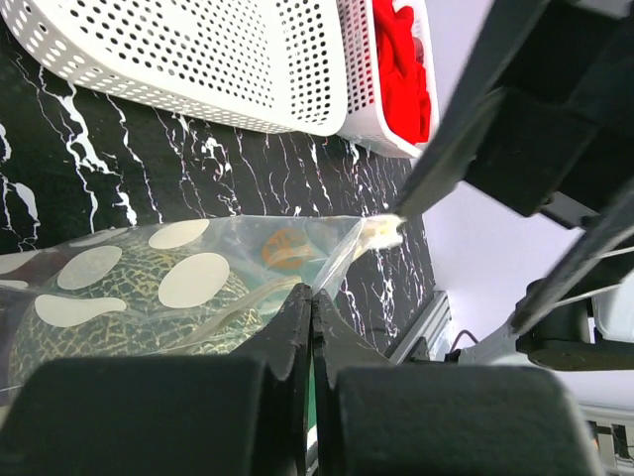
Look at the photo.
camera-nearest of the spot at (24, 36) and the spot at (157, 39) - The spot at (24, 36).
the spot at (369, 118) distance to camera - 540 mm.
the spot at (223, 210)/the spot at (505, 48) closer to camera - The spot at (505, 48).
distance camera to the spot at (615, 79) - 145 mm.
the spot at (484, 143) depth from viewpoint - 185 mm.
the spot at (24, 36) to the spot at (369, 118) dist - 393 mm.
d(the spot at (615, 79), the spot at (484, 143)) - 54 mm.
